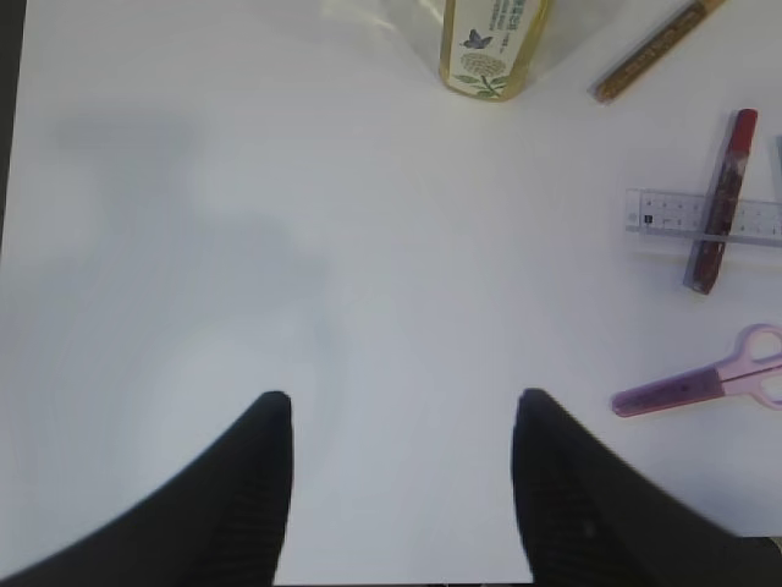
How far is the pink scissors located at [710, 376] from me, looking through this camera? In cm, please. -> Around 38.7 centimetres
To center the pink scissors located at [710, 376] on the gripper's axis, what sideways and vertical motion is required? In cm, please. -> Right by 19.9 centimetres, down by 12.7 centimetres
